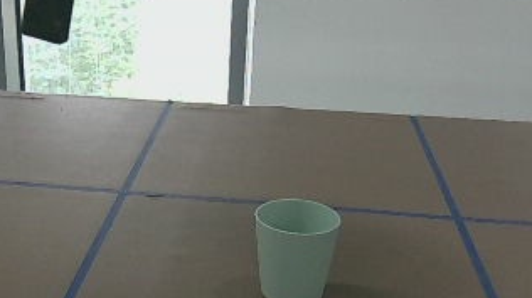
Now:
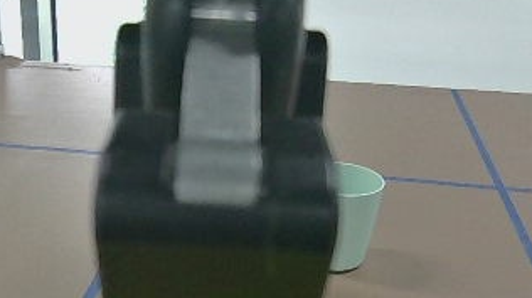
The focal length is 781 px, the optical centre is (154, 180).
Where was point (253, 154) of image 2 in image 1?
moved
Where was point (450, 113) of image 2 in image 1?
[409, 141]
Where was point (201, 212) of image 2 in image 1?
moved
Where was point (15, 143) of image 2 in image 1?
out of view
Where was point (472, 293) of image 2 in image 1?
out of view
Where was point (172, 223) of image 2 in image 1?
moved
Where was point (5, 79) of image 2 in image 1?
out of view
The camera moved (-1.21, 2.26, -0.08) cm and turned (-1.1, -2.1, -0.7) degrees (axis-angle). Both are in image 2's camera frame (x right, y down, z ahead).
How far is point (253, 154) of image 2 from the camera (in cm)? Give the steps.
Same point in image 1: it moved, so can't triangulate
Depth by eye ≈ 10.1 cm
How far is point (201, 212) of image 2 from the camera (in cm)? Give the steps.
Same point in image 1: it moved, so can't triangulate
Depth by eye ≈ 9.6 cm
